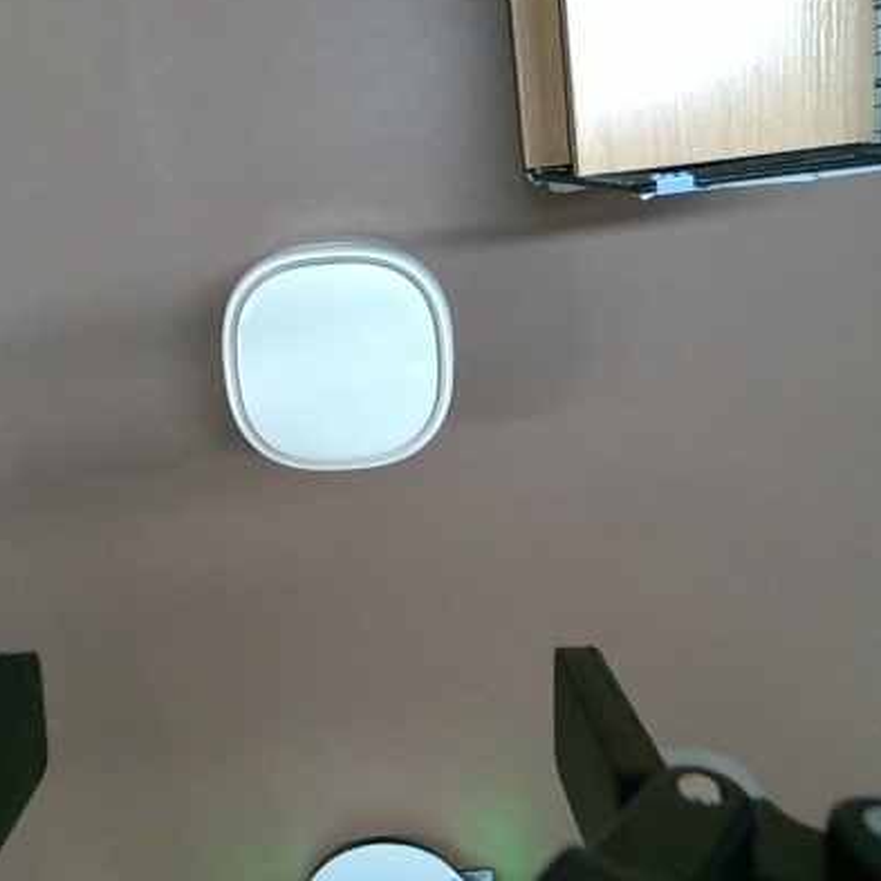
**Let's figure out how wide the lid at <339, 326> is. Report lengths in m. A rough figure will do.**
About 0.13 meters, judging by the image.

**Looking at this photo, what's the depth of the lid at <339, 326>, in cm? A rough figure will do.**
Somewhere near 49 centimeters.

